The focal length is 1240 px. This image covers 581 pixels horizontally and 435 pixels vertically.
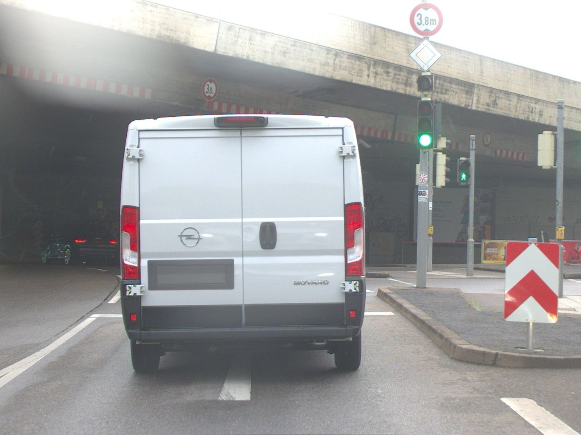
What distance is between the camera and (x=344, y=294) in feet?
32.4

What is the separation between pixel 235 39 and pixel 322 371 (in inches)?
814

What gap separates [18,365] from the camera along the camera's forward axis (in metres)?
11.4

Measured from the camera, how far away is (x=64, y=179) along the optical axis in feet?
193

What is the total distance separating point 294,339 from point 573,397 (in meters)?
2.21

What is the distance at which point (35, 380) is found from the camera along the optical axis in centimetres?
1040

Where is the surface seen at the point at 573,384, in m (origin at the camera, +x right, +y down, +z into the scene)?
(2.57, 1.51, 11.29)

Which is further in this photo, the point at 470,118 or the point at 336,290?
the point at 470,118

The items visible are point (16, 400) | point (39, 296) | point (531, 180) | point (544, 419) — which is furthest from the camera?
point (531, 180)

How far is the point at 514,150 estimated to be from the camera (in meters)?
44.7

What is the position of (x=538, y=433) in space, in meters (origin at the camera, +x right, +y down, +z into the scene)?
(1.64, 1.42, 8.20)

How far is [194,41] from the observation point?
1136 inches

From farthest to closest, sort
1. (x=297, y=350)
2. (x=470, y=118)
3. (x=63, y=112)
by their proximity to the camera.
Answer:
(x=470, y=118)
(x=63, y=112)
(x=297, y=350)

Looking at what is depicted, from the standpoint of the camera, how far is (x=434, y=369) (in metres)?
11.6

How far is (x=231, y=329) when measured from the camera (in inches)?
389

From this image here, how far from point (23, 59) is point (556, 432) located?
2217 centimetres

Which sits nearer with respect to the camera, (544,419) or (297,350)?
(544,419)

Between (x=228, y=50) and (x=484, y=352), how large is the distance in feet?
63.3

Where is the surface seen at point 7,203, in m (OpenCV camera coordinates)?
(-13.36, -0.65, 58.89)

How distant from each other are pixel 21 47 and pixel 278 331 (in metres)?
19.9

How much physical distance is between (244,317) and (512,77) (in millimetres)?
31036

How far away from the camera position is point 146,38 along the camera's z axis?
94.6 feet

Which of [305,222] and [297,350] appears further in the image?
[297,350]
